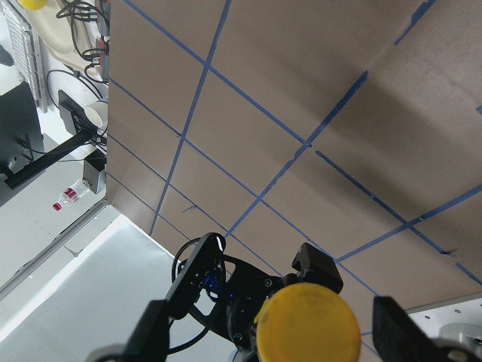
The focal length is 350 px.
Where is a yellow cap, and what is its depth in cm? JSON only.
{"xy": [306, 324], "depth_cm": 13.6}
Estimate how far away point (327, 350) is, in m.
0.132
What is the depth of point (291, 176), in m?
0.728
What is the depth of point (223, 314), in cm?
31.8
